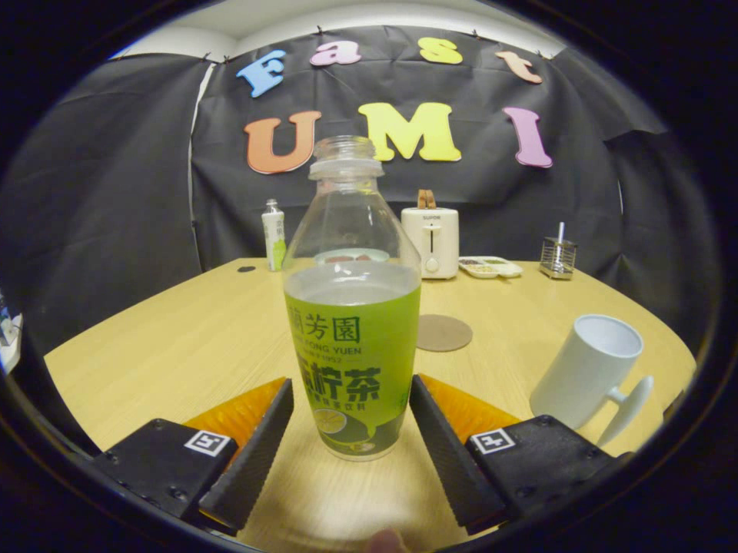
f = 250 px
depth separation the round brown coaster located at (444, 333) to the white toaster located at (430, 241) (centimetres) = 20.2
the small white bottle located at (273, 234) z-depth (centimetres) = 58.3
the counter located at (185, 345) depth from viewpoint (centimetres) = 24.4
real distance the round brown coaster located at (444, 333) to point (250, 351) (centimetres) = 23.2
